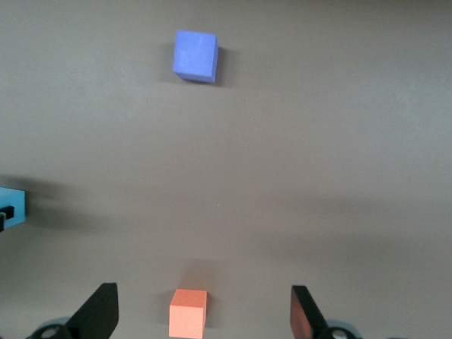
fingertip move to the purple block at (195, 55):
left by 3.2 cm; up by 21.8 cm; forward by 30.1 cm
fingertip move to the orange block at (188, 312):
left by 5.4 cm; down by 21.2 cm; forward by 33.8 cm
